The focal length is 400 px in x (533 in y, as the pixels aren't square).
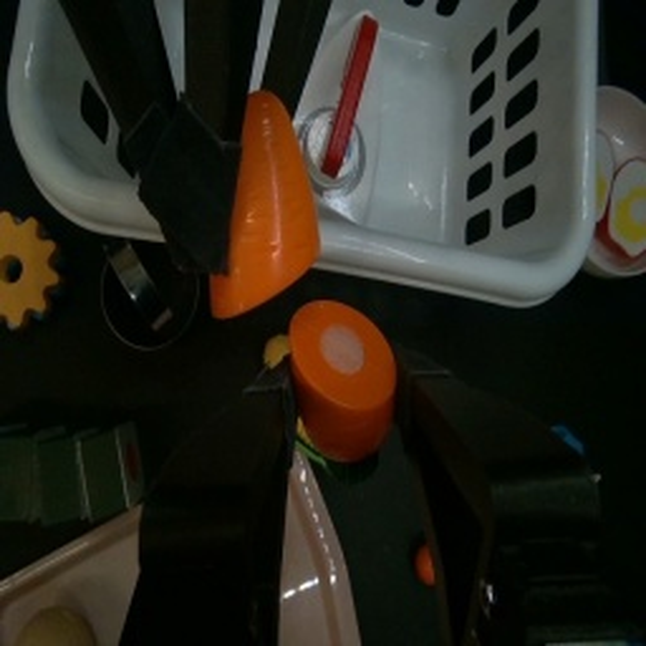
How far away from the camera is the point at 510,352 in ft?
1.003

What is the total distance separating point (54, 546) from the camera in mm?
233

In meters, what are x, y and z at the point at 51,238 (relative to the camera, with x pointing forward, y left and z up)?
(0.252, 0.176, 0.040)

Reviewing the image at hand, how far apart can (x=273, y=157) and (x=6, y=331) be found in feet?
0.744

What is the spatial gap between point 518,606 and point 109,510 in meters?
0.210

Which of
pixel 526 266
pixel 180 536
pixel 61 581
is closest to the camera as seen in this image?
pixel 180 536

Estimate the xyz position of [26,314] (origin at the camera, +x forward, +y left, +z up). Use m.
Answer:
(0.234, 0.178, 0.003)

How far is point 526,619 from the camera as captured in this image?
63 millimetres

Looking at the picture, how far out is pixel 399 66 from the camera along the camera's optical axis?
0.307 m

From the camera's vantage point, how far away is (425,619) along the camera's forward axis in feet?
0.885

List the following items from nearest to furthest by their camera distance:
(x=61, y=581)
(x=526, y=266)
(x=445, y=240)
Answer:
(x=526, y=266), (x=61, y=581), (x=445, y=240)

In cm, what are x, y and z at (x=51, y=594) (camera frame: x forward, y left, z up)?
(23.1, 16.1, -12.1)

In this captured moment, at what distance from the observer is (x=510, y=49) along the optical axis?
25.8cm

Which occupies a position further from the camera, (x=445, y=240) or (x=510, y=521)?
(x=445, y=240)

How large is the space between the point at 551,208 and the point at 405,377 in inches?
5.81

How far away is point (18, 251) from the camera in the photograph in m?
0.236

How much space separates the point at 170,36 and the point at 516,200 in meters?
0.246

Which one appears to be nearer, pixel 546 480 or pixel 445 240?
pixel 546 480

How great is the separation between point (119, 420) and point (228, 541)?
21.0 centimetres

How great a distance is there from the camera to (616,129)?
32.2cm

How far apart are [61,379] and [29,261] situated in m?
0.057

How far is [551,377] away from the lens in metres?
0.310

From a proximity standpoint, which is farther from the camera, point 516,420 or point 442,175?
point 442,175
